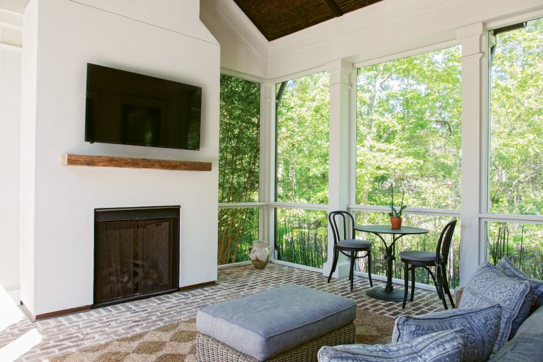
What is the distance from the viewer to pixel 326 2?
497 centimetres

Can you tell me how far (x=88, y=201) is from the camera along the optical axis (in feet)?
12.0

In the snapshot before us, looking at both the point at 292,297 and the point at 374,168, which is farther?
the point at 374,168

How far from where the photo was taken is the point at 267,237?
617 cm

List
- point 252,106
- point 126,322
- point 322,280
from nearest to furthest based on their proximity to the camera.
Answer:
point 126,322, point 322,280, point 252,106

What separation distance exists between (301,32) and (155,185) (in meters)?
3.17

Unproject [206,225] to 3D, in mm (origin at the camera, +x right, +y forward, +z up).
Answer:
(-799, 4625, -547)

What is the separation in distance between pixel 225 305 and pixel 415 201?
120 inches

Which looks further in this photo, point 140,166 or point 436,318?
point 140,166

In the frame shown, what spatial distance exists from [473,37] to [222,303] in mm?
3698

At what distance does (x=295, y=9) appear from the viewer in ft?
17.4

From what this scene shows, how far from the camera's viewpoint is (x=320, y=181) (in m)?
5.59

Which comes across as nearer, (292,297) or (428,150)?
(292,297)

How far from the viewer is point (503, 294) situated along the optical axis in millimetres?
1477

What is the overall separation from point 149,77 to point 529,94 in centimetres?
389

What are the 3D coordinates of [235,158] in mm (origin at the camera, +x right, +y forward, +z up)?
(-545, 5793, 342)

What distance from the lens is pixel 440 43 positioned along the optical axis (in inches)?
176

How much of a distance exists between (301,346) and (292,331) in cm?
16

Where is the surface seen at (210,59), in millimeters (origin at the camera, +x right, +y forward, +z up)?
(-753, 4699, 1506)

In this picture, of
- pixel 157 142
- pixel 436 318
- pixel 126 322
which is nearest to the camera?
pixel 436 318

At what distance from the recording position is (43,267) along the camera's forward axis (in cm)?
340

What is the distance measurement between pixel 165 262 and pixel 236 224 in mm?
1657

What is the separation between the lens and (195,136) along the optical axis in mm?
4480
